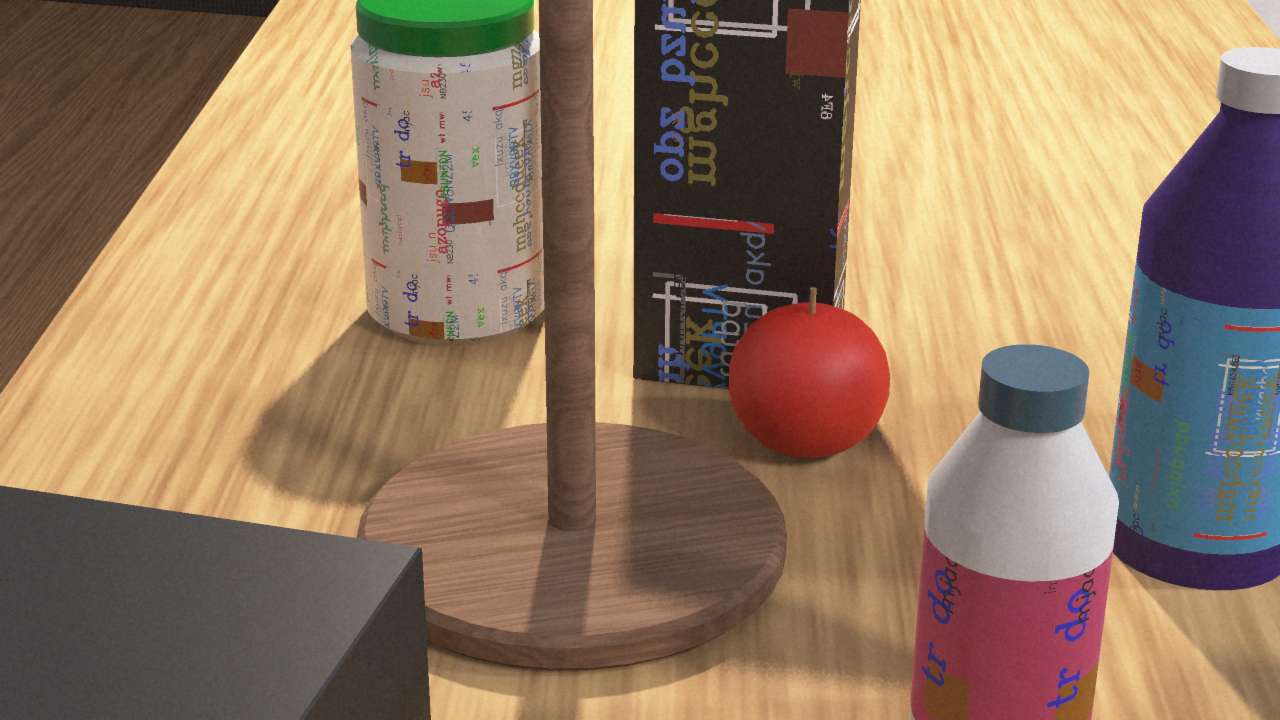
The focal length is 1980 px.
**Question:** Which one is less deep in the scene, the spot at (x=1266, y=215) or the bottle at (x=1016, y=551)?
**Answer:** The bottle at (x=1016, y=551)

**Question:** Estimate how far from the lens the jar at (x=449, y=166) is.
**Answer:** 833 mm

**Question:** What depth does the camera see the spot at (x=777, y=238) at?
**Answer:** 804 mm

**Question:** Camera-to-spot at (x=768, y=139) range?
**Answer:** 786 mm

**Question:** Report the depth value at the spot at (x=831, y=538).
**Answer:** 732 mm

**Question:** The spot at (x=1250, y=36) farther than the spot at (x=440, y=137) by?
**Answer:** 468 mm

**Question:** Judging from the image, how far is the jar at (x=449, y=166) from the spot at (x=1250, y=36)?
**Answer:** 678 mm

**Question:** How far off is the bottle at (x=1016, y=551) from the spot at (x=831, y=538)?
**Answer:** 179 mm

